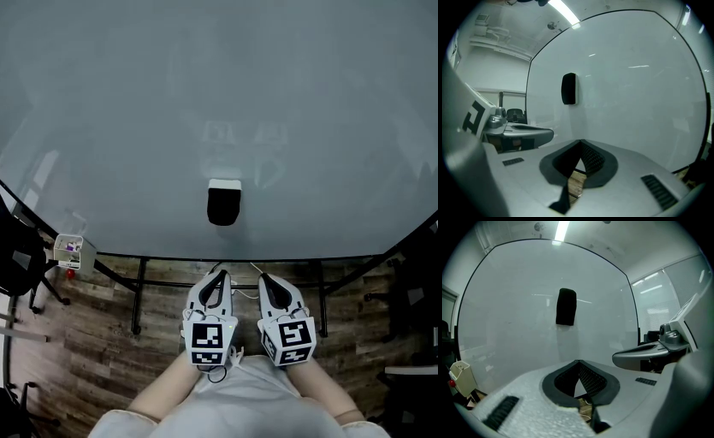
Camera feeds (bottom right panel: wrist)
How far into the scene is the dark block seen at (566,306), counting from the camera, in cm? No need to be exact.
19 cm
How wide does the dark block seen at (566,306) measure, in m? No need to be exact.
0.06 m
